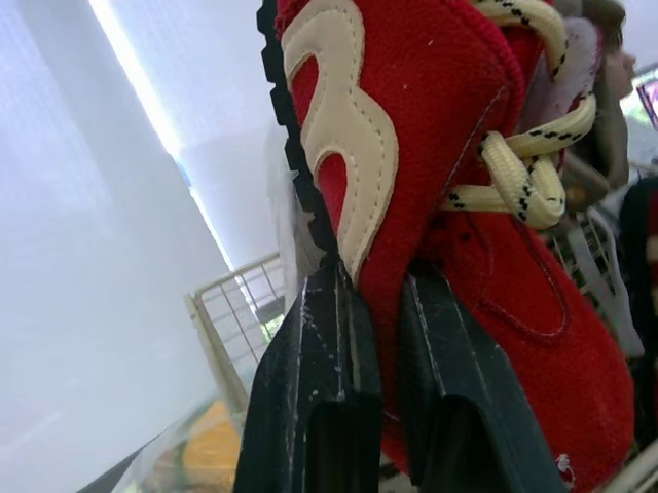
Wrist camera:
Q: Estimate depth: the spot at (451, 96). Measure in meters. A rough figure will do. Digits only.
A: 0.07
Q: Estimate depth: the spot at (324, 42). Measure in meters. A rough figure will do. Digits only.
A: 0.09
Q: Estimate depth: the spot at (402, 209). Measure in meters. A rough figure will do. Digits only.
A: 0.07
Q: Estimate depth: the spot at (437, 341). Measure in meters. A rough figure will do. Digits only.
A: 0.06
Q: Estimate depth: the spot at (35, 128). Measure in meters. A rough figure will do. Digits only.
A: 0.51
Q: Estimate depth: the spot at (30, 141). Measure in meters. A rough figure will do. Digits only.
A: 0.50
